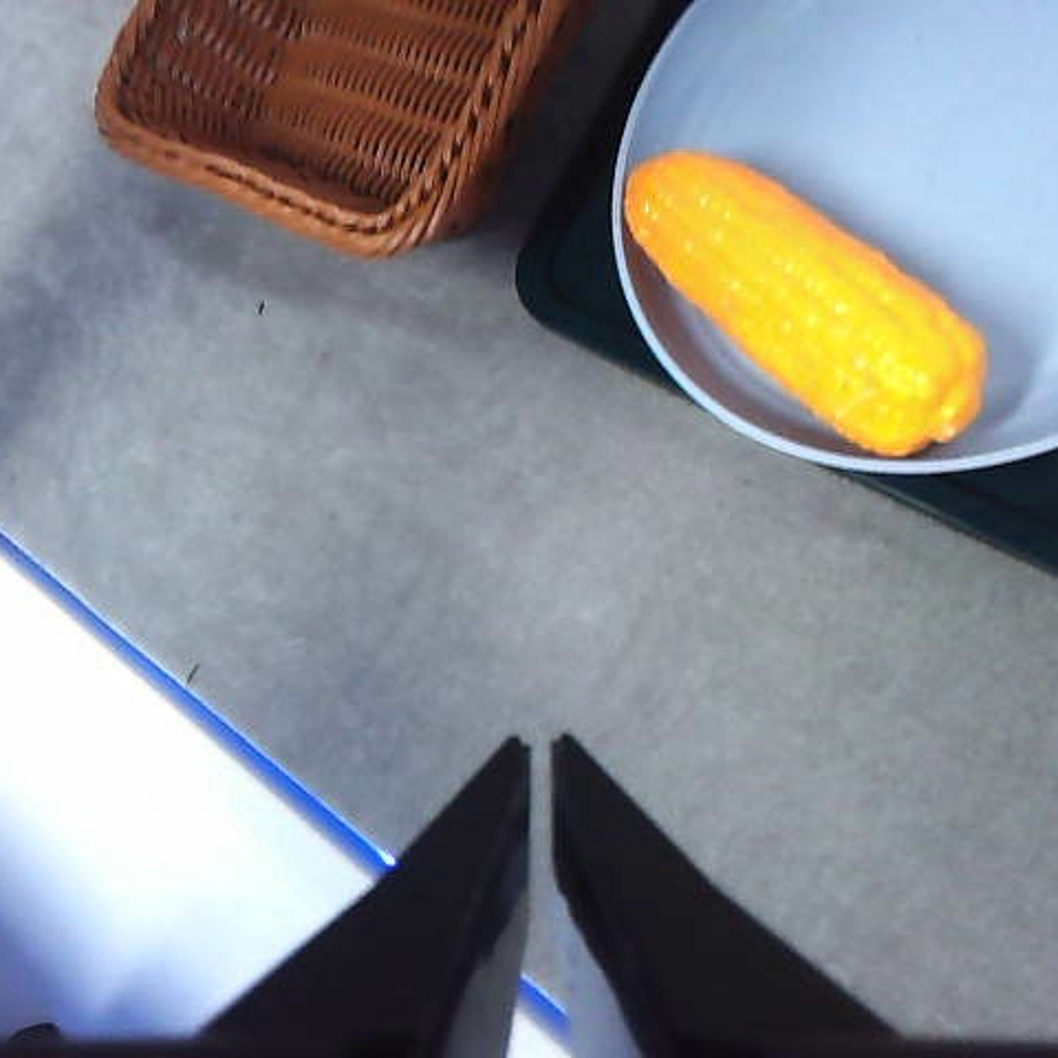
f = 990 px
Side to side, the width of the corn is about 4.6 centimetres.
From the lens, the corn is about 28.9 centimetres away.
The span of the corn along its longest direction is 13.4 centimetres.
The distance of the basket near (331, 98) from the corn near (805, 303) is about 25.3 centimetres.
